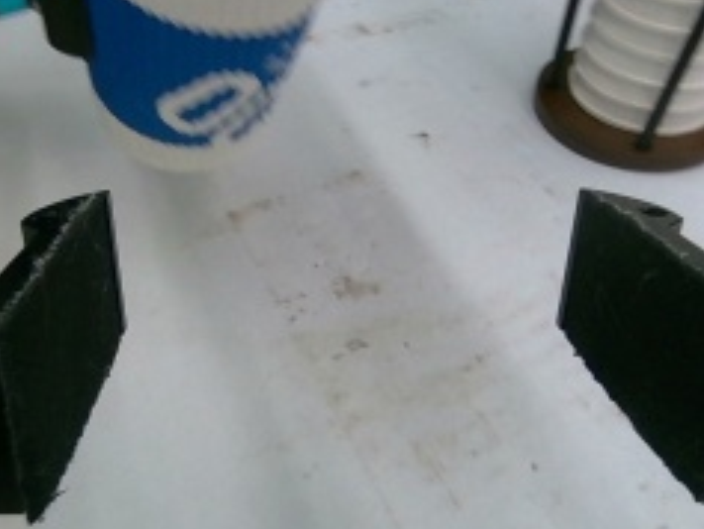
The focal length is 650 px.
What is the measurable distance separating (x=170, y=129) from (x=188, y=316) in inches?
4.73

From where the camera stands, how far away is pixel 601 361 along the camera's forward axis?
4.16 inches

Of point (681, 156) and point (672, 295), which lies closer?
point (672, 295)

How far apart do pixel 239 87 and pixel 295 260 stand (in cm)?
14.2

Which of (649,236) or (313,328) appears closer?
(649,236)

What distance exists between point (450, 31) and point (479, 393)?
0.277 metres

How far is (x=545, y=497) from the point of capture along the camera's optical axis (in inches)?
9.32

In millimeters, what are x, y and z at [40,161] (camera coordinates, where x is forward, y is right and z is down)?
(351, -177, -58)

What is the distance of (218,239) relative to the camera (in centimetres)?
31.4

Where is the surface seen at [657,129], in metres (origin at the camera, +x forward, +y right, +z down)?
(0.350, 0.157, -0.070)

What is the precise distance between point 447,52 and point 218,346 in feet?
0.848

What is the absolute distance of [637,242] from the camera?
0.317ft

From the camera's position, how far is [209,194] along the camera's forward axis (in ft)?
1.099

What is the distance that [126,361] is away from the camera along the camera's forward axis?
268 millimetres

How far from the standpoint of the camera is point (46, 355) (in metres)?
0.080

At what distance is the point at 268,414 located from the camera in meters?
0.254

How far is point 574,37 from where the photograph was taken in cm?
43.8

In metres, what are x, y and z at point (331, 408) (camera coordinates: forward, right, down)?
(0.257, -0.009, 0.057)

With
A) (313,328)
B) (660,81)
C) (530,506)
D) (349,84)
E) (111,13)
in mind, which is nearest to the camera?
(111,13)

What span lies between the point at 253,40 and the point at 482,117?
247 mm

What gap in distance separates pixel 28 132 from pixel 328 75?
186mm

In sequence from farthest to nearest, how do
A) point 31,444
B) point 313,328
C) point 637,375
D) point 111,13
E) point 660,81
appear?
point 660,81
point 313,328
point 111,13
point 637,375
point 31,444

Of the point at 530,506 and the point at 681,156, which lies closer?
the point at 530,506
